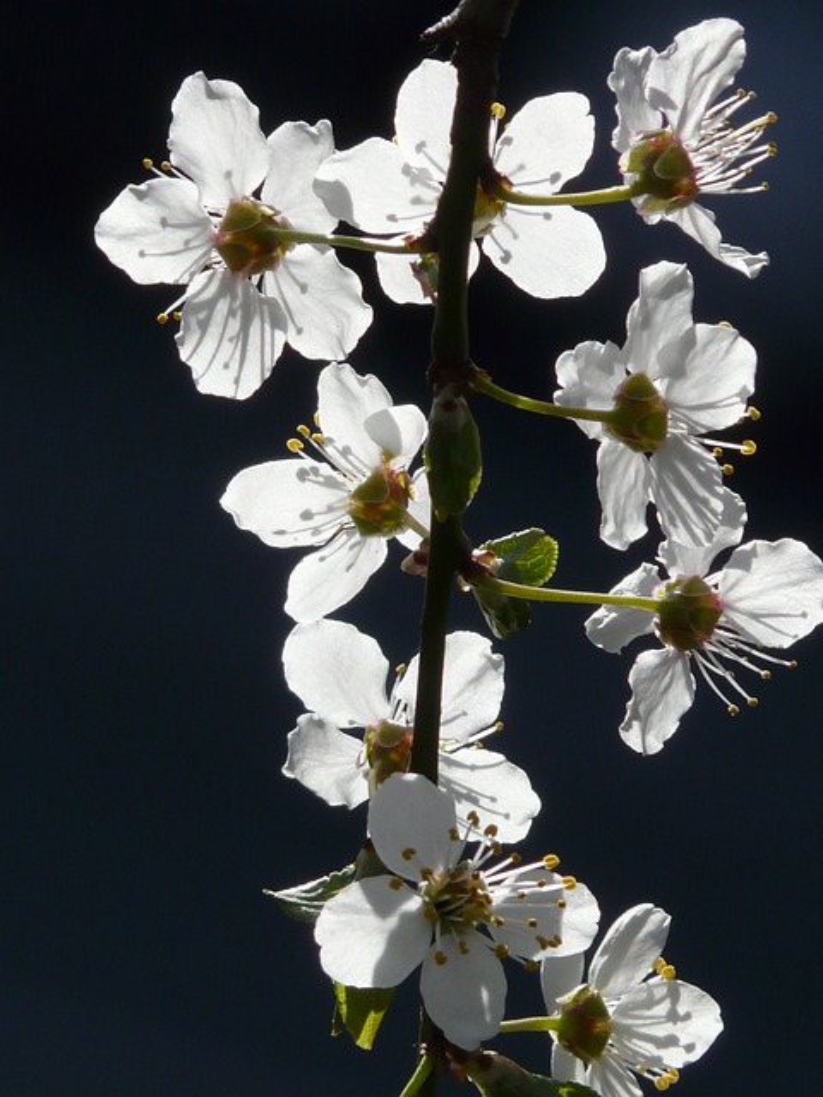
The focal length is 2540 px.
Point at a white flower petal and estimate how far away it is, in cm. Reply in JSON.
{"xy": [216, 139], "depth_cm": 18.8}
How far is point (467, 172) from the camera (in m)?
0.17
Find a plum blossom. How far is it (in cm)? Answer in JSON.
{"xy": [239, 240], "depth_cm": 18.6}
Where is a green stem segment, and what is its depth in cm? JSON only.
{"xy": [564, 595], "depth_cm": 17.6}
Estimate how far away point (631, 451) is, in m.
0.18
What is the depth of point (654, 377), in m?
0.18
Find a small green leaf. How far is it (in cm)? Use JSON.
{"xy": [312, 895], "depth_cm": 17.5}
